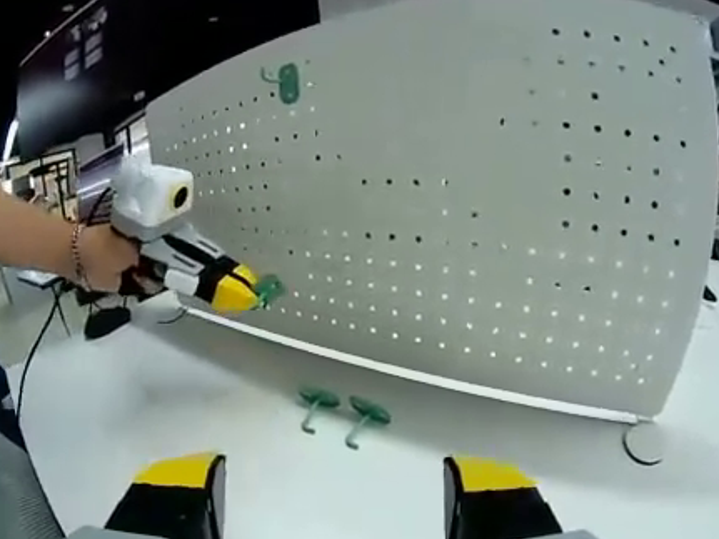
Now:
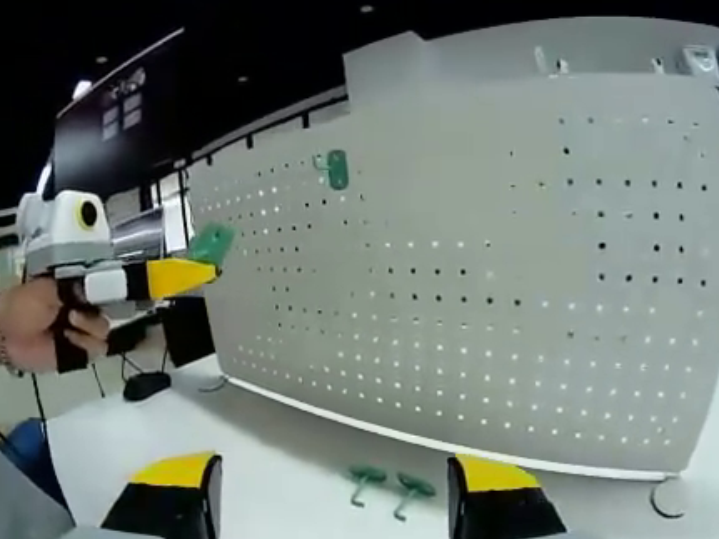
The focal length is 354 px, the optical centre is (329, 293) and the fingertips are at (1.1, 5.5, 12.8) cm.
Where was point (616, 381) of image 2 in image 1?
[584, 309]
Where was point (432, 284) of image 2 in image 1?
[393, 218]
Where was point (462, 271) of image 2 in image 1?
[422, 206]
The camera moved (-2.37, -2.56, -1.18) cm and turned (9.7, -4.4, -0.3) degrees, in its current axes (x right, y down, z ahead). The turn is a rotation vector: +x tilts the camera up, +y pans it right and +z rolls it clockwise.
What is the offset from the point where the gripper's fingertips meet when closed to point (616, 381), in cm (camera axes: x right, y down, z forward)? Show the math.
In image 1: (584, 309)
Lens distortion: too large to triangulate
Estimated depth ~ 23.0 cm
Right of the camera ~ 25.6 cm
Down from the camera ~ 7.8 cm
From the fingertips = (right, down, depth) - fingertips = (25.6, 7.8, 23.0) - (1.1, 5.5, 12.8) = (24.5, 2.3, 10.2) cm
Would the fingertips close on that exact spot? no
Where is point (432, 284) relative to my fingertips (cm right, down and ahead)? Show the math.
In image 1: (393, 218)
Lens distortion: too large to triangulate
Estimated depth ~ 33.0 cm
Right of the camera ~ 10.0 cm
Down from the camera ~ -0.8 cm
From the fingertips = (right, down, depth) - fingertips = (10.0, -0.8, 33.0) - (1.1, 5.5, 12.8) = (8.9, -6.3, 20.2) cm
Would the fingertips close on that exact spot? no
